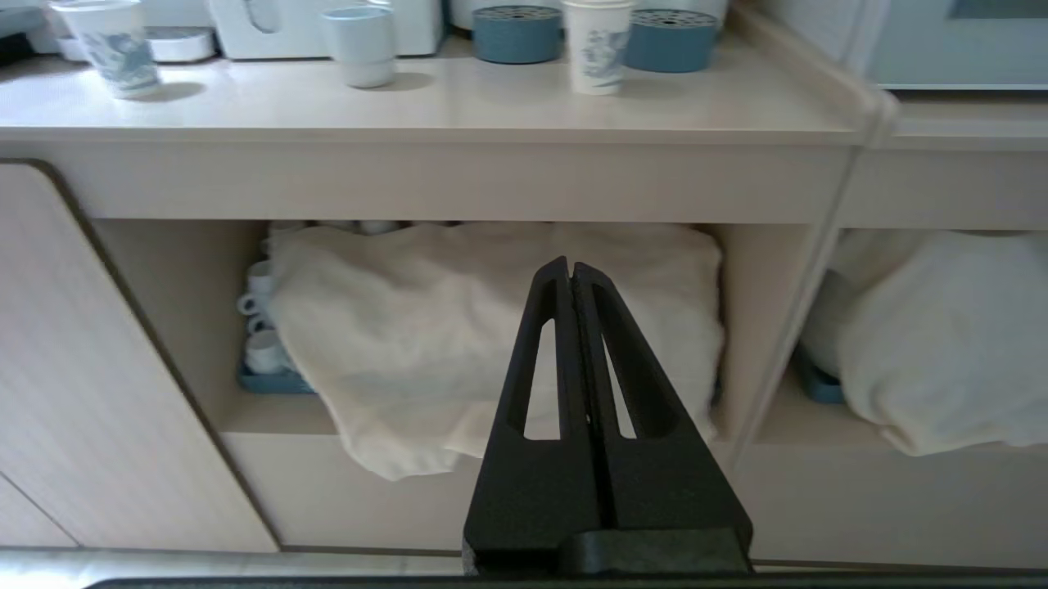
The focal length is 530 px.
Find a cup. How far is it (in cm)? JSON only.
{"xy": [358, 25], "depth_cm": 56.6}
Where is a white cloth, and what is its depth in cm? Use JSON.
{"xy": [398, 303], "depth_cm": 81.3}
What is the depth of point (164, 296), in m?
0.715
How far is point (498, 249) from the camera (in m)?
0.848
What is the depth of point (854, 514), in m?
0.920
